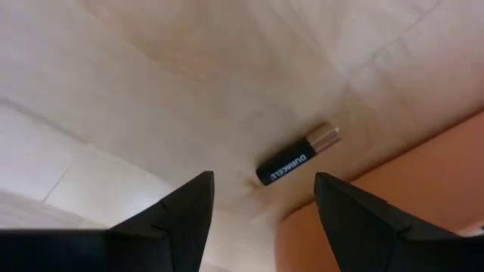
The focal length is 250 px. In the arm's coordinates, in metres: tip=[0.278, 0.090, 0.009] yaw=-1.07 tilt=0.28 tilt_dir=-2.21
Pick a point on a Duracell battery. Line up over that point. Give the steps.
Duracell battery: at (321, 138)
Spot straight below the gripper: (262, 166)
Error right in the picture ~ 0.026 m
Error up in the picture ~ 0.013 m
Picture right, in the arm's axes = (cos(yaw), sin(yaw)) = (cos(-1.07), sin(-1.07)) = (0.480, -0.877)
Picture up, in the arm's axes = (-sin(yaw), cos(yaw)) = (0.877, 0.480)
Move = error right * picture right + error up * picture up = 0.026 * (0.480, -0.877) + 0.013 * (0.877, 0.480) = (0.024, -0.017) m
New position = tip + move = (0.278, 0.090) + (0.024, -0.017) = (0.302, 0.073) m
Length of the move = sqrt(0.024**2 + (-0.017)**2) = 0.029 m
Lined up already (within 0.02 m)? 0.029 >= 0.02, so no
